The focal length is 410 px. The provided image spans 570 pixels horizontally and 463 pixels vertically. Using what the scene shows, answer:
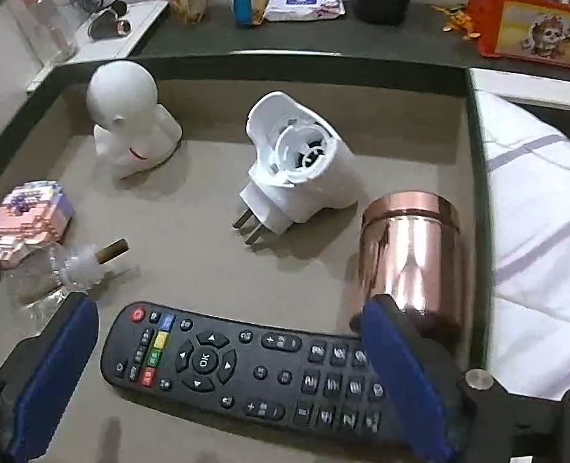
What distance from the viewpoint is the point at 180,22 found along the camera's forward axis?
971mm

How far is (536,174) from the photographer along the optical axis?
0.689ft

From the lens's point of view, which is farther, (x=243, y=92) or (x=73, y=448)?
(x=243, y=92)

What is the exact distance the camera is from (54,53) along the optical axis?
0.894 m

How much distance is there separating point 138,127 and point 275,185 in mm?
98

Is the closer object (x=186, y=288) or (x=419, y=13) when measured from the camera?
(x=186, y=288)

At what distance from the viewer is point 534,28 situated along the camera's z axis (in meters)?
0.659

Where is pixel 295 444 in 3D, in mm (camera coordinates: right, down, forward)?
(7, 91, 156)

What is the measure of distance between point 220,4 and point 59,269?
1044mm

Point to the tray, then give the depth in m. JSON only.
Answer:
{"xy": [469, 159], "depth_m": 0.176}

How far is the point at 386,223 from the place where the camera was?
0.162m

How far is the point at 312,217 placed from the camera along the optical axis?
0.706 feet

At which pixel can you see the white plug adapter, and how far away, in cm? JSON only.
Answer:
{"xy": [293, 164], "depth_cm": 19.4}

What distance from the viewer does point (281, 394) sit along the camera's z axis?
15.4 centimetres

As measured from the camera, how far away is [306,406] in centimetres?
14.9

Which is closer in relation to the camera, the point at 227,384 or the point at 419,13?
the point at 227,384

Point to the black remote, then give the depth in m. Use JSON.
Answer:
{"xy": [261, 367], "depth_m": 0.160}

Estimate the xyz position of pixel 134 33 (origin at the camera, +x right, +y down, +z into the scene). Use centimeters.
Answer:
(-38.6, -52.0, 91.8)

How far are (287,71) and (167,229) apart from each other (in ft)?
0.371

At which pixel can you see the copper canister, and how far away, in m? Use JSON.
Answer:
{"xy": [409, 257], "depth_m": 0.150}

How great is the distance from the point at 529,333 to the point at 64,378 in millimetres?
190
